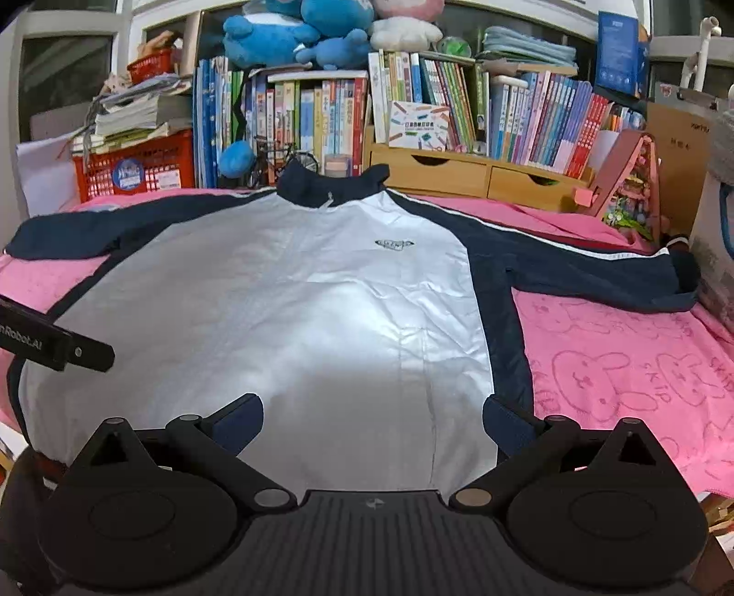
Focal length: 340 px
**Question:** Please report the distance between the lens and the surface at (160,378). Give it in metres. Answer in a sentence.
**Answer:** By my estimate, the surface at (160,378) is 0.190 meters from the camera.

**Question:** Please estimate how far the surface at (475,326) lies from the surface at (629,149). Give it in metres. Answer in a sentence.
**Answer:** Taking depth into account, the surface at (475,326) and the surface at (629,149) are 0.510 meters apart.

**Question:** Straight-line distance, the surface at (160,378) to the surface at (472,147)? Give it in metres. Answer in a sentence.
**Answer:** Going straight from the surface at (160,378) to the surface at (472,147) covers 0.689 meters.

